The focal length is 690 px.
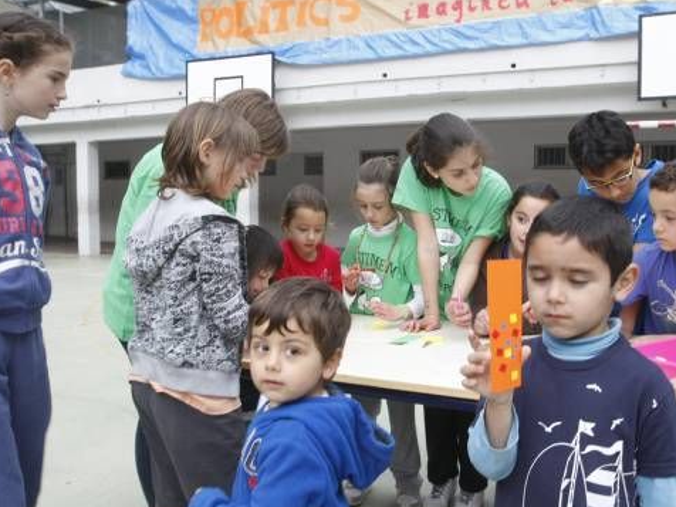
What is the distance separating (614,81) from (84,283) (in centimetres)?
718

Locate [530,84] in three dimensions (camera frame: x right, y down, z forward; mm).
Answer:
(2403, -2099, 8607)

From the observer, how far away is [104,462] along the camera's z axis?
3183 millimetres

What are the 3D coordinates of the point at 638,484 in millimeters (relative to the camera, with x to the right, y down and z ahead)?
(517, 398, 1146)

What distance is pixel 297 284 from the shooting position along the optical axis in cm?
138

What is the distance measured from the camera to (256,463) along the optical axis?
1284mm

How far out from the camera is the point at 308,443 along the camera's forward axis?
1219mm

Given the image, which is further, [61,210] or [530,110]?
[61,210]

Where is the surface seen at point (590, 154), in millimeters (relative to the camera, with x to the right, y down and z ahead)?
(756, -297, 2050)

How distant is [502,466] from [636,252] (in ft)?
3.61

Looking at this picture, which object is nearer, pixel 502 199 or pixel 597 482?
pixel 597 482

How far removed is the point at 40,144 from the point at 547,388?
15964mm

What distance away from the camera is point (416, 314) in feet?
8.74

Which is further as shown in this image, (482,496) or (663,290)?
(482,496)

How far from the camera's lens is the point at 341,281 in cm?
275

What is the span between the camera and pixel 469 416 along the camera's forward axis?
2.63 metres

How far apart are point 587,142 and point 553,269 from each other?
1011 mm

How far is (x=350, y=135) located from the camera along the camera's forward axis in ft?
47.8

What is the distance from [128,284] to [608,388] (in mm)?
1294

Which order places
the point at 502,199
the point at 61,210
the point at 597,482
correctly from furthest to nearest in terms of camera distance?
1. the point at 61,210
2. the point at 502,199
3. the point at 597,482

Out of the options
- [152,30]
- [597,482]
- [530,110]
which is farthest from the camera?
[152,30]

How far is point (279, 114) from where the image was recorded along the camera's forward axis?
2.04 meters

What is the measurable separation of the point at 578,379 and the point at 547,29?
796 centimetres
